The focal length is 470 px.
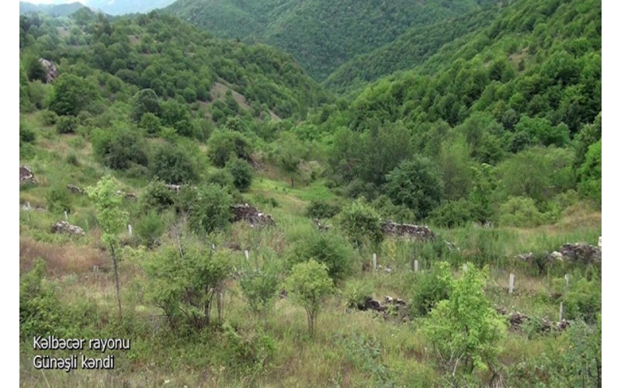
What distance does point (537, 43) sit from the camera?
2051 inches

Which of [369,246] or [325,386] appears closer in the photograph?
[325,386]

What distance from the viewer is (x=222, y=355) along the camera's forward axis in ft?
21.8

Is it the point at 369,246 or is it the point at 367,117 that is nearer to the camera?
the point at 369,246

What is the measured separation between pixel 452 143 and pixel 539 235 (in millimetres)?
16109

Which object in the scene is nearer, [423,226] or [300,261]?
[300,261]

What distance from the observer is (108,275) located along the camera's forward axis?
10.5 meters

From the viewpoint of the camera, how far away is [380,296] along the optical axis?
11.4 meters

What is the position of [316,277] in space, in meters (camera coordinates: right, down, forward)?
(0.09, 1.35, 7.69)

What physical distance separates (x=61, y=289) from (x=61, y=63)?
4889 cm

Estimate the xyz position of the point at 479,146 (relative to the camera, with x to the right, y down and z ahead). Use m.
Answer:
(13.03, -3.68, 36.62)

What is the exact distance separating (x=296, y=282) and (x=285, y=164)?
2688cm

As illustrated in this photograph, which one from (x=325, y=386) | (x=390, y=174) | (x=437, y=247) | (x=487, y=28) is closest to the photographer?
(x=325, y=386)

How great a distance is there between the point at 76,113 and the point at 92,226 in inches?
909

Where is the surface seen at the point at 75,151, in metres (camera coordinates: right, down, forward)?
(-13.54, -2.44, 27.38)

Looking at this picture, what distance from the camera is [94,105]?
37.3m

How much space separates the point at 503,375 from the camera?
6289 mm

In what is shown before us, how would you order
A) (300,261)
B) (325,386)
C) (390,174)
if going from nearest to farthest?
(325,386)
(300,261)
(390,174)

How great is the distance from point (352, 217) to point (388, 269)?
2.86m

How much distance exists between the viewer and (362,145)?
100ft

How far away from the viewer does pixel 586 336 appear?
5645mm

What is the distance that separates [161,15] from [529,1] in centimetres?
5538

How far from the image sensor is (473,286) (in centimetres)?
580
